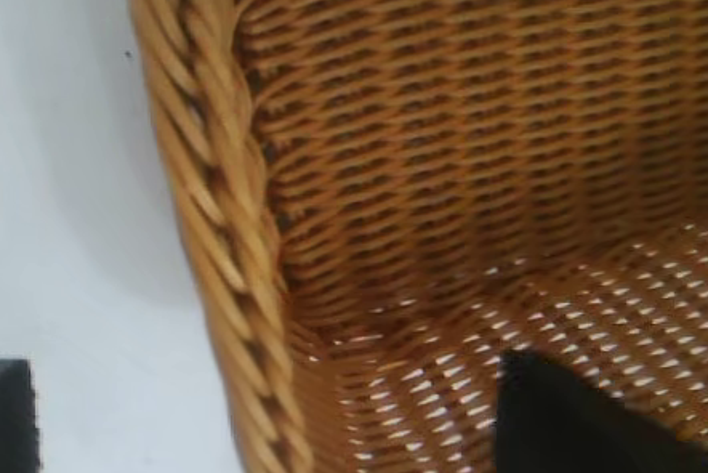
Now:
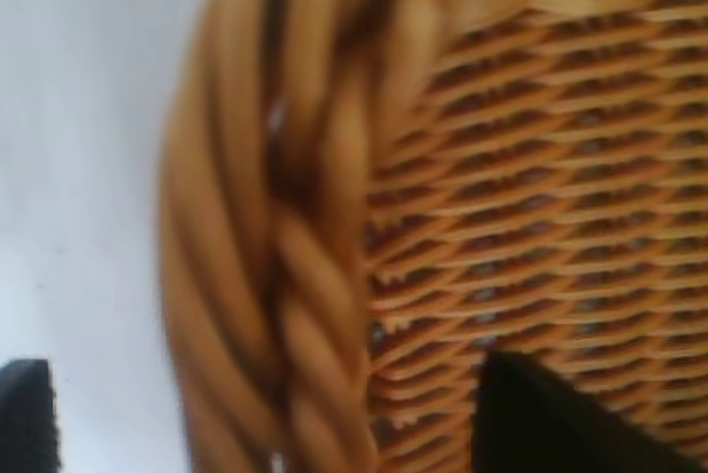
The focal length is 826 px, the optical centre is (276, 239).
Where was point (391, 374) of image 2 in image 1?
[282, 177]
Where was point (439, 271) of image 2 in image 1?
[307, 105]
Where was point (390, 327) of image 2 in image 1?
[278, 144]
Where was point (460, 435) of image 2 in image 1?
[333, 223]
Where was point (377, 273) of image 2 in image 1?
[264, 106]
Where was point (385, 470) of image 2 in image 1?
[285, 249]
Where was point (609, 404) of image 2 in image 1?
[434, 198]
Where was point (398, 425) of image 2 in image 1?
[291, 216]
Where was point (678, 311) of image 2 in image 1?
[473, 130]
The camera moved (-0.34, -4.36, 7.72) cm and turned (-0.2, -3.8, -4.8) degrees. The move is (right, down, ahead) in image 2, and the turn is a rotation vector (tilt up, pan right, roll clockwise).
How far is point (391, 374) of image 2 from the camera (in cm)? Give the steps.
Same point in image 1: (282, 177)
Lens distortion: small
Without the rotation = (282, 177) rotated by (0.2, 3.8, 4.8) degrees = (342, 177)
Disparity in y = 177 - 374 = -197 px
Pixels from centre = 177 - 239 = -62 px
Depth = (focal length * move down - pixels from centre * move ahead) / disparity = (826 * (-4.36) - (-62) * 7.72) / (-197) = (-3601.36 - (-478.64)) / (-197) = -3122.72 / (-197) = 15.9 cm
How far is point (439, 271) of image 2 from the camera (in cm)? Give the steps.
Same point in image 1: (307, 105)
Lens distortion: small
Without the rotation = (307, 105) rotated by (0.2, 3.8, 4.8) degrees = (373, 107)
Disparity in y = 107 - 271 = -164 px
Pixels from centre = 107 - 239 = -132 px
Depth = (focal length * move down - pixels from centre * move ahead) / disparity = (826 * (-4.36) - (-132) * 7.72) / (-164) = (-3601.36 - (-1019.04)) / (-164) = -2582.32 / (-164) = 15.7 cm
